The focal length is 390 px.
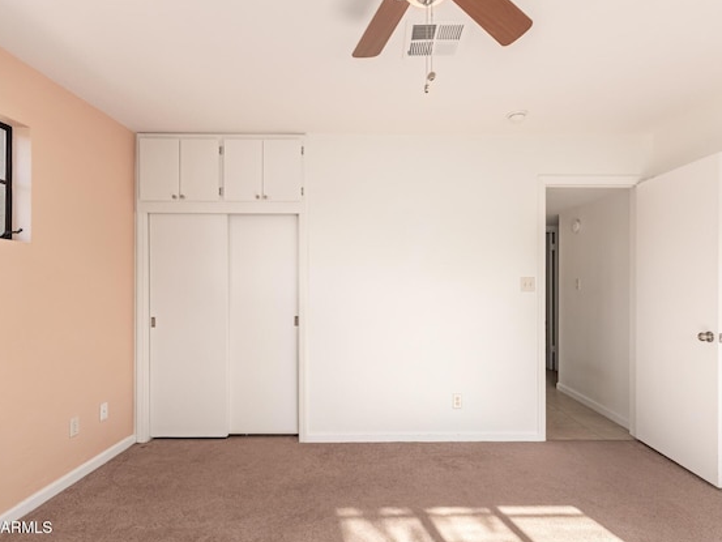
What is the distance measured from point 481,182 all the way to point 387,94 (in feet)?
3.57

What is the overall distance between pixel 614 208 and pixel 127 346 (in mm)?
4349

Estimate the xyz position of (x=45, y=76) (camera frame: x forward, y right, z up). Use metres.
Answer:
(2.34, -1.82, 1.12)

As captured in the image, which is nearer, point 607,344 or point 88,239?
point 88,239

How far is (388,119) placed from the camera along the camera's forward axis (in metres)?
2.83

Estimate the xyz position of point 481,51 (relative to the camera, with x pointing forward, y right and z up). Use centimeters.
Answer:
(198, 62, 112)

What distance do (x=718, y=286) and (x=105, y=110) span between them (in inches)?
163

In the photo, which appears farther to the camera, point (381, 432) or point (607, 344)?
point (607, 344)

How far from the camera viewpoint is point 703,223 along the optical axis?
2.37 metres

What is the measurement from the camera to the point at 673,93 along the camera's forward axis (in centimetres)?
236

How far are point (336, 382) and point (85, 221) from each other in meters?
2.07

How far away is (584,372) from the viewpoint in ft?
13.3

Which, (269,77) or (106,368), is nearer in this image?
(269,77)

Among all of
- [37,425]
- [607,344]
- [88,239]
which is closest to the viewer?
[37,425]

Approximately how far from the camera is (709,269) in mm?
2317

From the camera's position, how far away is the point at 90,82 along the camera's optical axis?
241 cm

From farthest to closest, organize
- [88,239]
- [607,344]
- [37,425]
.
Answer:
1. [607,344]
2. [88,239]
3. [37,425]

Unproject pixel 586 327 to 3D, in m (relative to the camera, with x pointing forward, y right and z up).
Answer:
(4.04, 2.40, -0.60)

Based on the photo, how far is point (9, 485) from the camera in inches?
83.0

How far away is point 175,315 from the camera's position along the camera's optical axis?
319 cm

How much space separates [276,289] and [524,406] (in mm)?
2208

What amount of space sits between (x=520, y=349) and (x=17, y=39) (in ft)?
11.8

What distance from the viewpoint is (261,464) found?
107 inches
